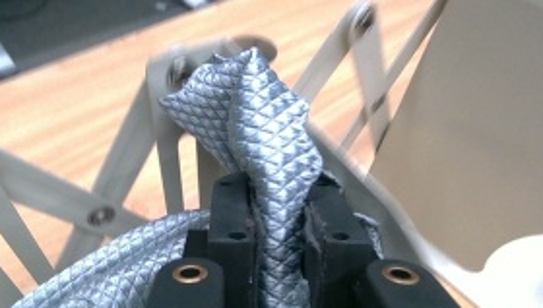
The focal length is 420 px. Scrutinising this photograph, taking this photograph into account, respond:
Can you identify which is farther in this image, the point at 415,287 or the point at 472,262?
the point at 472,262

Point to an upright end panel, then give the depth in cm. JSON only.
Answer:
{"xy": [518, 115], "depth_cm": 17.4}

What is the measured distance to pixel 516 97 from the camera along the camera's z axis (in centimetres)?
17.2

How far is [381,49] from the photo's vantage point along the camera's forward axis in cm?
15.7

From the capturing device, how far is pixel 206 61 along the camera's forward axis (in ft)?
0.321

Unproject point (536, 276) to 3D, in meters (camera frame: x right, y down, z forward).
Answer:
(0.154, 0.072, 0.257)

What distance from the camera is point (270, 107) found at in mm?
97

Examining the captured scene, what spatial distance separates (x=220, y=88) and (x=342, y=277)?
5.0cm

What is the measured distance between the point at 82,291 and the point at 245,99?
0.061 metres

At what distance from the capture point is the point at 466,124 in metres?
0.190

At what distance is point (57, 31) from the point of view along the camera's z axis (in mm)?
1448

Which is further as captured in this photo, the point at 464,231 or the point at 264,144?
the point at 464,231

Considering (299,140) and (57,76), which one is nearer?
(299,140)

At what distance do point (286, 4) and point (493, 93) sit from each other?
12.23 inches

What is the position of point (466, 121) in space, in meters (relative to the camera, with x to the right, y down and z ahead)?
(0.082, -0.014, 0.189)

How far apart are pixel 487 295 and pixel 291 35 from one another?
10.79 inches

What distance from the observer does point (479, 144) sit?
190mm

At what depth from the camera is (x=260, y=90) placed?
0.096 metres
